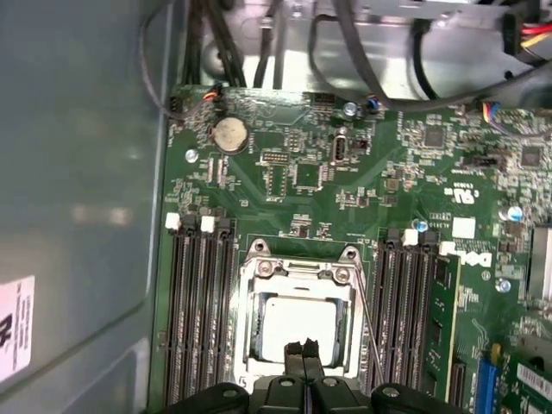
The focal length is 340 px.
Which of pixel (135, 338) and pixel (137, 32) is at the greater distance from the camera?
=> pixel (135, 338)
What is the depth value of pixel (322, 215) in inches?
=> 8.2
Report the depth value at pixel (398, 75). [inches]
=> 8.6
What's the z-distance of pixel (176, 20) from the camera in inches?
=> 8.3
How far does pixel (248, 283) lie from the point of view of this shot in inches?
=> 8.2
depth from camera for pixel (323, 266)
[inches]
=> 8.0
If you stretched a string from pixel (398, 75) straight to pixel (176, 20), how long would it be in inches?
=> 5.7
